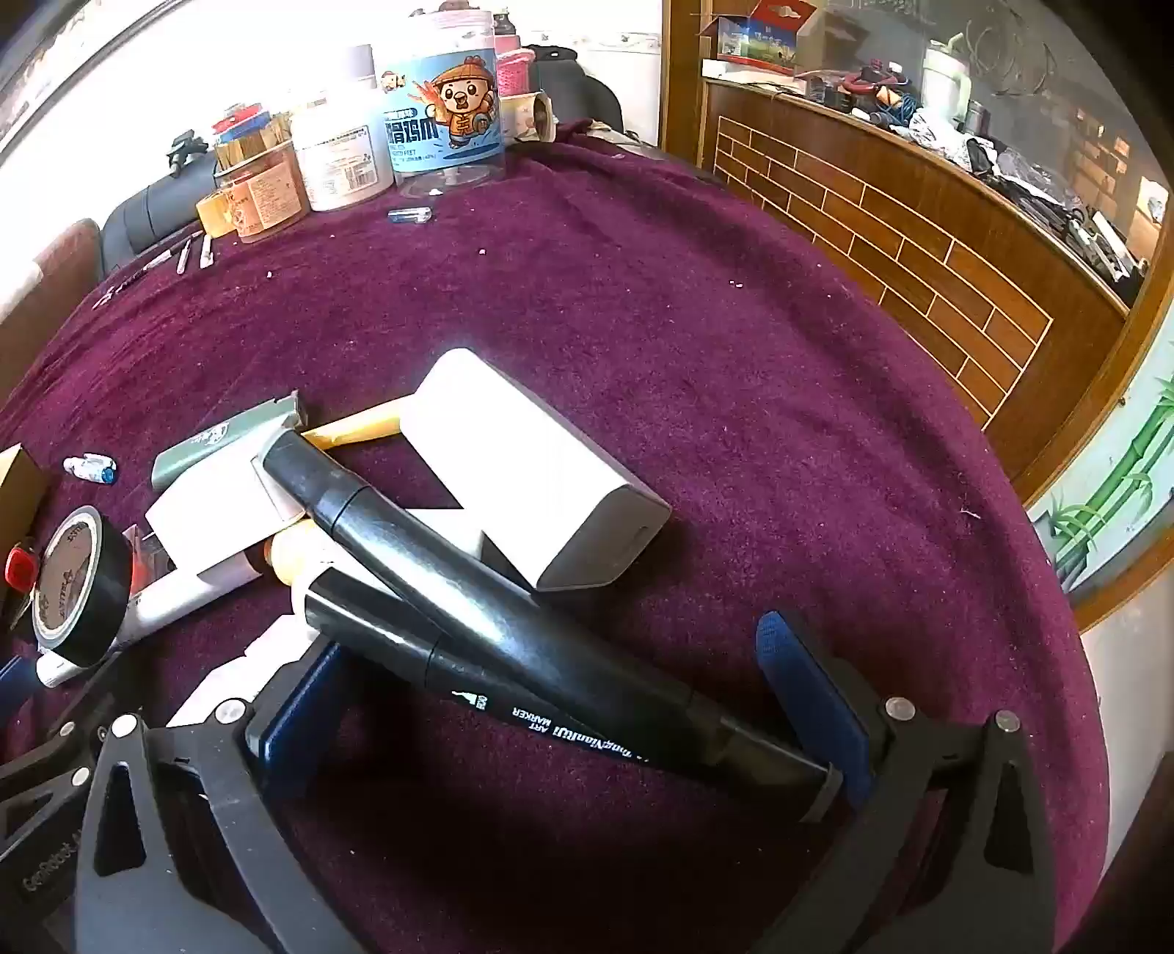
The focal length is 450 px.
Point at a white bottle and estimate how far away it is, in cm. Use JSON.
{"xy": [340, 133], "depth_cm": 25.6}
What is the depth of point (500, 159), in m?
0.300
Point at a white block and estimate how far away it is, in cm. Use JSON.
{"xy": [569, 514], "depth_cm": 8.1}
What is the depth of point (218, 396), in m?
0.170
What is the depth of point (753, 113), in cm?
70.5
